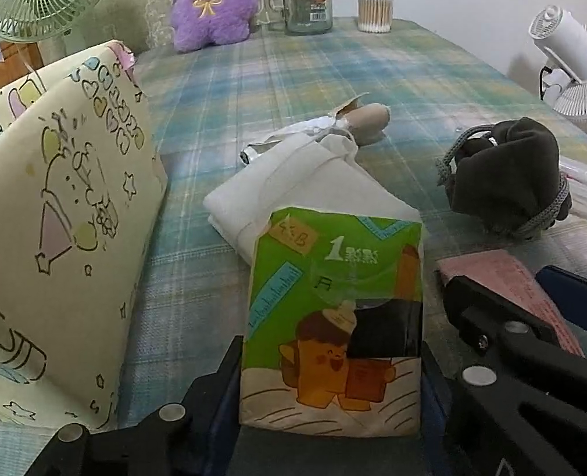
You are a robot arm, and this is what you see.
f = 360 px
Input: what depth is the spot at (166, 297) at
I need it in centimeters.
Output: The spot at (166, 297) is at a depth of 15.5 centimeters.
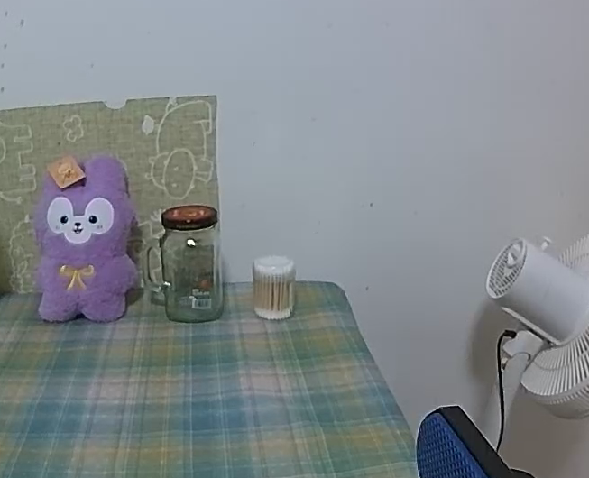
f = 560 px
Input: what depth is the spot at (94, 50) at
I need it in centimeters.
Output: The spot at (94, 50) is at a depth of 69.7 centimeters.
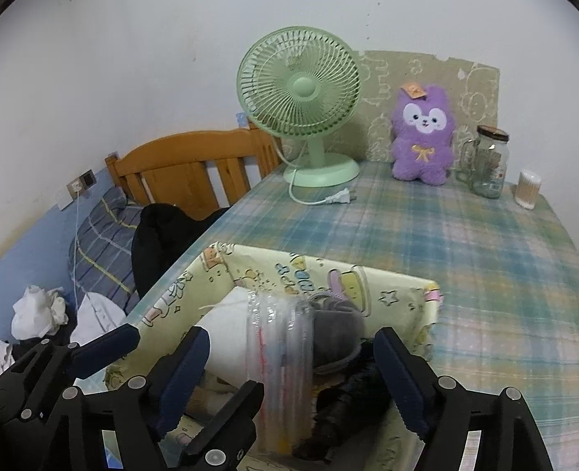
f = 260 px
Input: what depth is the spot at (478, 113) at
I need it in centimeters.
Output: The spot at (478, 113) is at a depth of 40.9 centimeters.
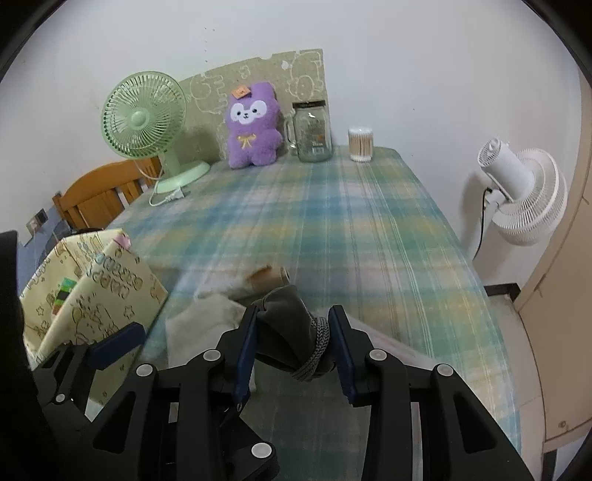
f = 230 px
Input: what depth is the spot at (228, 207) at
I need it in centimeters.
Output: The spot at (228, 207) is at a depth of 37.4 centimeters.
